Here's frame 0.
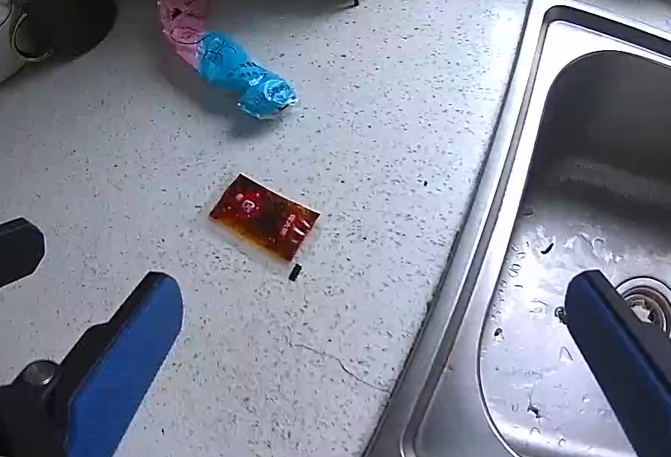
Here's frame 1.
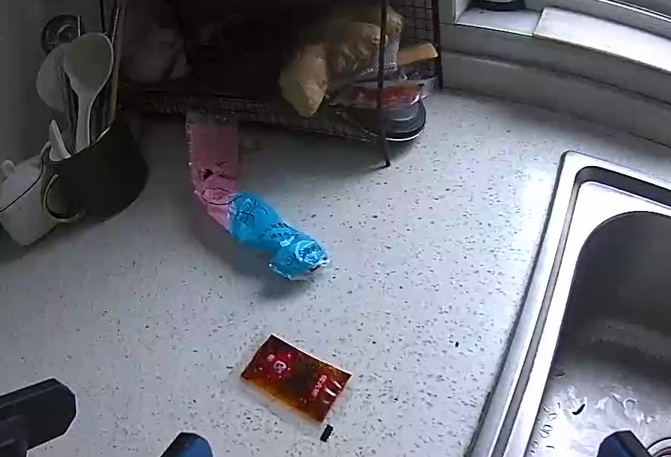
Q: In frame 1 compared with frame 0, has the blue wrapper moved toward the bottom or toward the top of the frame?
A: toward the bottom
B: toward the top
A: A
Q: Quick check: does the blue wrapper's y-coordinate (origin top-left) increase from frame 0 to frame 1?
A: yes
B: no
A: A
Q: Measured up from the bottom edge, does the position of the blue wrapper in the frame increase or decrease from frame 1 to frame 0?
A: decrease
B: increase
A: B
